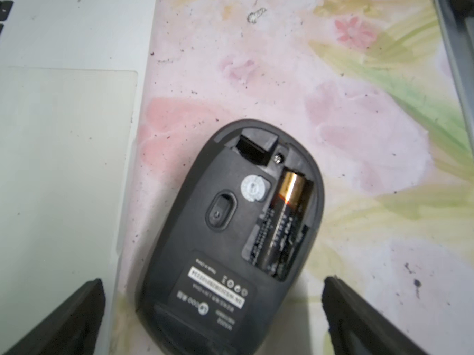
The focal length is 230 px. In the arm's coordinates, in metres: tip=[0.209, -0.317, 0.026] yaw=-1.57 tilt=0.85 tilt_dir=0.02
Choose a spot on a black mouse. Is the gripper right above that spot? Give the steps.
Black mouse: at (227, 229)
Where the gripper would land: (213, 293)
Offset right in the picture ≈ 0.006 m
Offset up in the picture ≈ 0.022 m
Picture right, in the arm's axes = (cos(yaw), sin(yaw)) = (cos(-1.57), sin(-1.57)) = (0.001, -1.000)
Picture up, in the arm's axes = (-sin(yaw), cos(yaw)) = (1.000, 0.001)
Move = offset right × picture right + offset up × picture up = 0.006 × (0.001, -1.000) + 0.022 × (1.000, 0.001) = (0.022, -0.006) m
New position = tip + move = (0.209, -0.317) + (0.022, -0.006) = (0.231, -0.323) m
Distance to move = √(0.022² + (-0.006)²) = 0.023 m
Lined up (within 0.02 m)? 0.023 ≥ 0.02, so no
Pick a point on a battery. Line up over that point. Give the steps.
Battery: at (284, 218)
Where the gripper would land: (213, 293)
Offset right in the picture ≈ 0.029 m
Offset up in the picture ≈ 0.027 m
Picture right, in the arm's axes = (cos(yaw), sin(yaw)) = (cos(-1.57), sin(-1.57)) = (0.001, -1.000)
Picture up, in the arm's axes = (-sin(yaw), cos(yaw)) = (1.000, 0.001)
Move = offset right × picture right + offset up × picture up = 0.029 × (0.001, -1.000) + 0.027 × (1.000, 0.001) = (0.027, -0.029) m
New position = tip + move = (0.209, -0.317) + (0.027, -0.029) = (0.236, -0.346) m
Distance to move = √(0.027² + (-0.029)²) = 0.040 m
Lined up to begin with (within 0.02 m)? 0.040 ≥ 0.02, so no
